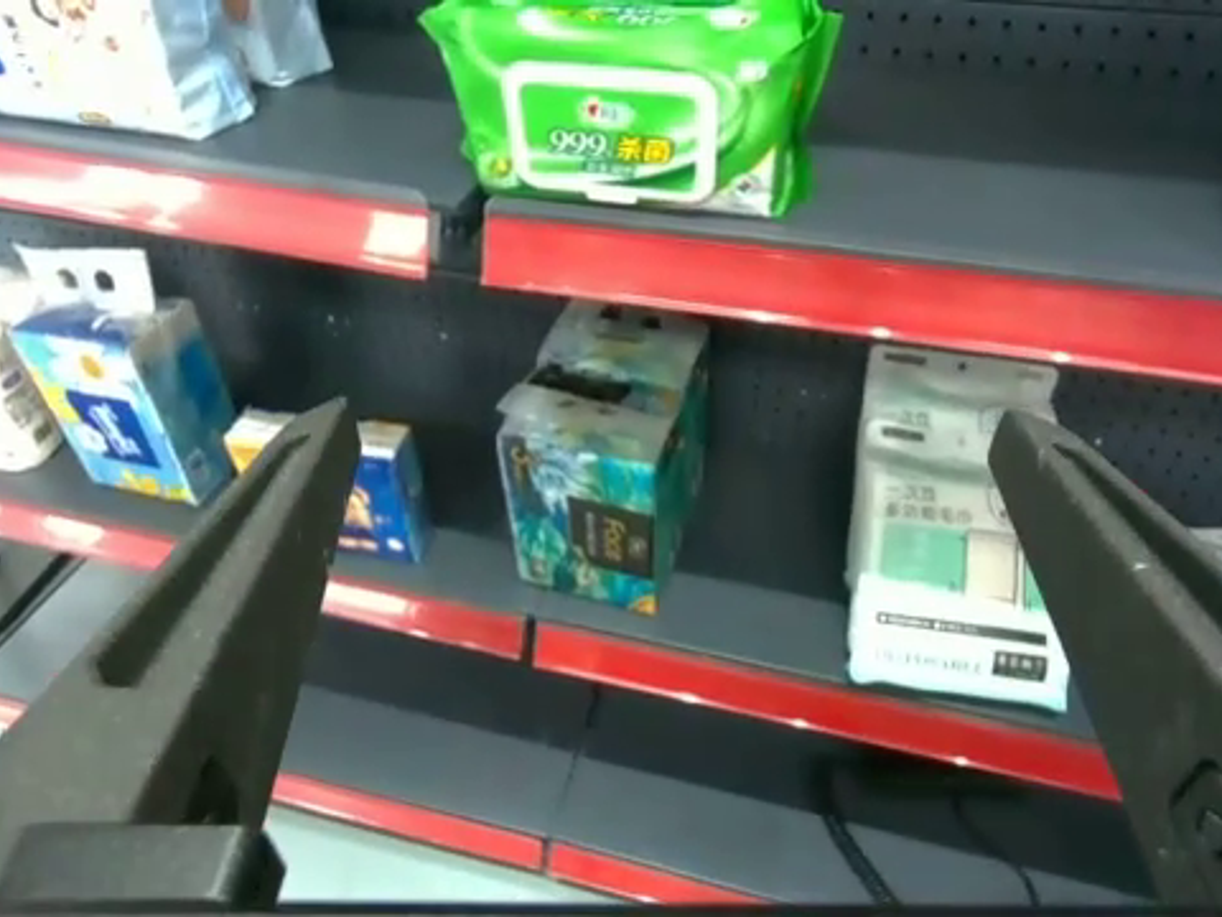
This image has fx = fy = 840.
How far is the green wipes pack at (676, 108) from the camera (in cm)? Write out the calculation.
Real size ≈ 18.9 cm
Edges: (462, 108), (813, 108)
Size in pixels = 813 - 462 = 351 px
Depth = focal length · real size / size in pixels = 840 · 18.9 / 351 = 45.2 cm
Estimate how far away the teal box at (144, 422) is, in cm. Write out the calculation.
Real size ≈ 19.2 cm
Edges: (95, 307), (178, 501)
Size in pixels = √((178 - 95)² + (501 - 307)²) = 211 px
Depth = focal length · real size / size in pixels = 840 · 19.2 / 211 = 76.4 cm
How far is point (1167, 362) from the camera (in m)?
0.42
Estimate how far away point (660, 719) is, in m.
1.03
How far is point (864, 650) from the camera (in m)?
0.68
